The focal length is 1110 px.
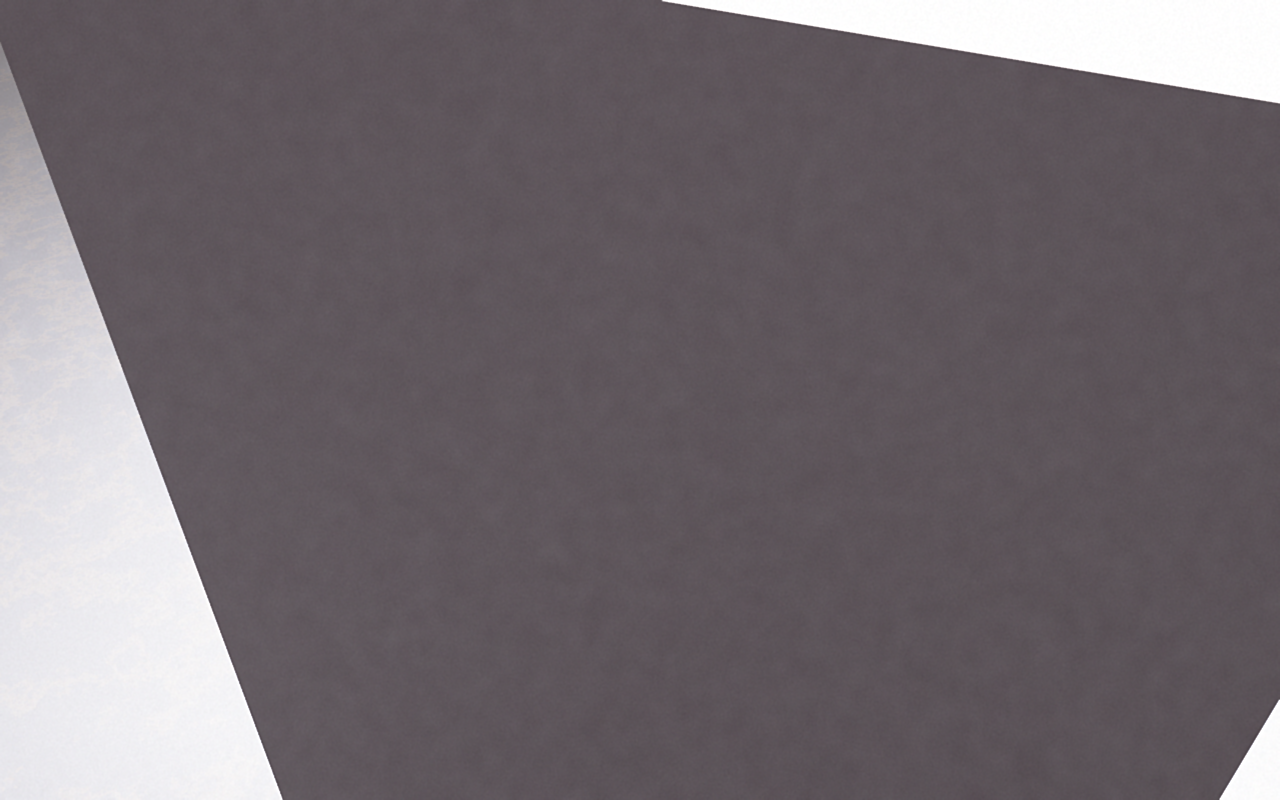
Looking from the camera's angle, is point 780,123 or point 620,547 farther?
point 620,547

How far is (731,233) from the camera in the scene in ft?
0.56

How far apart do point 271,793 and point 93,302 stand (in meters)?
0.72

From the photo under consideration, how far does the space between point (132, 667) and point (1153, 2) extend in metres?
0.91

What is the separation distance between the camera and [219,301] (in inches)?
9.43

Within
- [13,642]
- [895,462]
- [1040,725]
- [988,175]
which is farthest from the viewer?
[13,642]

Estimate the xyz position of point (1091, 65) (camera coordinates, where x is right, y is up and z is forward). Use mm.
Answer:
(55, 41, 136)

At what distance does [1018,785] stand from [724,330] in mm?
111

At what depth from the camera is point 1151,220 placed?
14.2 centimetres

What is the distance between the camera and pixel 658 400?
199 mm

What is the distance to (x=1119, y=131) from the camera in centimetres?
13.8

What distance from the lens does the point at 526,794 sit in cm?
31.0

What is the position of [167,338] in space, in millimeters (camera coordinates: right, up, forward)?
(-109, 14, 257)

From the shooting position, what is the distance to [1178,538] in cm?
16.8

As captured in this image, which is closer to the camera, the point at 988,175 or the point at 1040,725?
the point at 988,175

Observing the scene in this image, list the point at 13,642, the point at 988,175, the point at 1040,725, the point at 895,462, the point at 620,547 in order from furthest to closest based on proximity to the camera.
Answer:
the point at 13,642, the point at 620,547, the point at 1040,725, the point at 895,462, the point at 988,175

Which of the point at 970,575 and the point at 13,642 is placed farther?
the point at 13,642

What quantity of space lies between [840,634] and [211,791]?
0.72 meters

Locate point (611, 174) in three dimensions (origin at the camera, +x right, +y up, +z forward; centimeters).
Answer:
(-0.4, 3.6, 17.5)

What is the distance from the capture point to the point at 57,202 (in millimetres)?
1464

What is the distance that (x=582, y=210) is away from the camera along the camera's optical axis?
0.18 meters

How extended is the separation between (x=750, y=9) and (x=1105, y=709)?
13.4 cm

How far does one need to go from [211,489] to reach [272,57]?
136 millimetres
